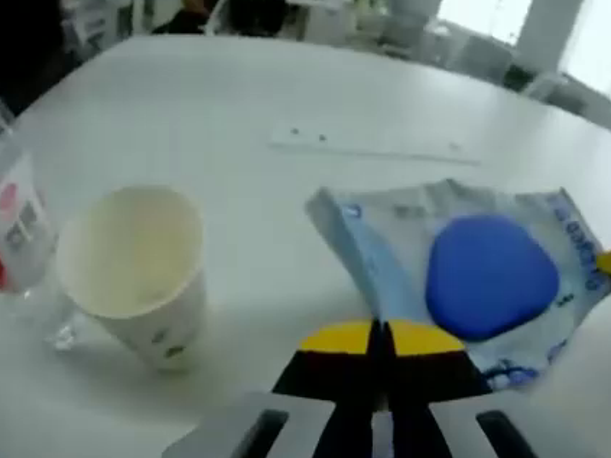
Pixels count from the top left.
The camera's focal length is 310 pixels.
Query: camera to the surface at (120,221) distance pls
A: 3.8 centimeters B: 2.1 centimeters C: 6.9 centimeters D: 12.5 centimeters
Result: D
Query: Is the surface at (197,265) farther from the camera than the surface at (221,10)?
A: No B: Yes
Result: A
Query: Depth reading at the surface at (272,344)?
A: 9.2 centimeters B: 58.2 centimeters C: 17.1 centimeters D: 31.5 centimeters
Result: C
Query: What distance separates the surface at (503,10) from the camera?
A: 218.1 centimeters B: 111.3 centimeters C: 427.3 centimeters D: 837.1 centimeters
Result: A
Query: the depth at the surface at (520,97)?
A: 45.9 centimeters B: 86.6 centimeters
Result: B
